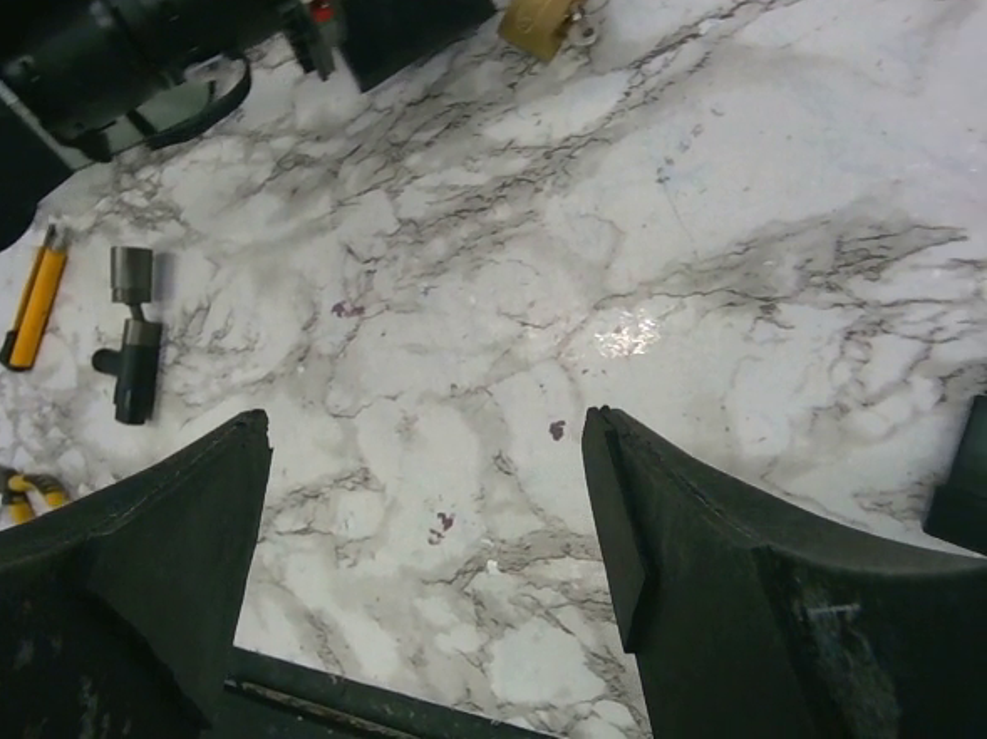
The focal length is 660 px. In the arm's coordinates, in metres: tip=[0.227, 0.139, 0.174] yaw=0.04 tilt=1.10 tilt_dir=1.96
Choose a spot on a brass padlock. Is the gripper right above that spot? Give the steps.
Brass padlock: pixel (548, 0)
Going straight down, the gripper lands at: (655, 423)
Gap right in the image ≈ -0.034 m
Gap up in the image ≈ 0.198 m
Image right, in the arm's axes = (cos(yaw), sin(yaw)) = (cos(0.04), sin(0.04)) = (0.999, 0.040)
Image up, in the arm's axes = (-sin(yaw), cos(yaw)) = (-0.040, 0.999)
Move = gap right × image right + gap up × image up = -0.034 × (0.999, 0.040) + 0.198 × (-0.040, 0.999) = (-0.042, 0.196) m
Target = tip + move = (0.227, 0.139) + (-0.042, 0.196) = (0.185, 0.335) m
Distance to move = √((-0.042)² + 0.196²) = 0.200 m
Lined up (within 0.02 m)? 0.200 ≥ 0.02, so no
